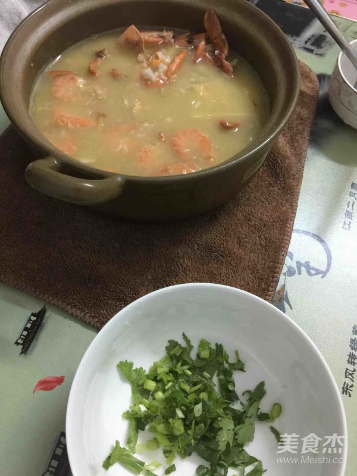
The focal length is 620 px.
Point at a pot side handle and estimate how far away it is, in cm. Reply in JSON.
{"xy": [71, 184], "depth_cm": 44.8}
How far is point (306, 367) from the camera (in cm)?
46.6
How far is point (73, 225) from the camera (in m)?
0.56
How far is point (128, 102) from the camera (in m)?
0.59
